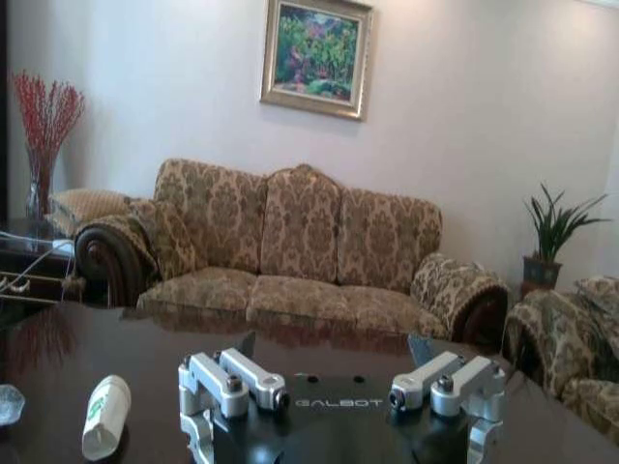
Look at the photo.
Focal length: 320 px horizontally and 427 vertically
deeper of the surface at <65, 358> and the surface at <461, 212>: surface at <461, 212>
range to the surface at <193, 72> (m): 2.4
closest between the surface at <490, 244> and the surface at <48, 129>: surface at <48, 129>
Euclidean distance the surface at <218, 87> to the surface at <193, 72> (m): 0.2
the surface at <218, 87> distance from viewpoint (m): 2.4
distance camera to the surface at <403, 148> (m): 2.6
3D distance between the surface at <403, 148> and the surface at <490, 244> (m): 1.0
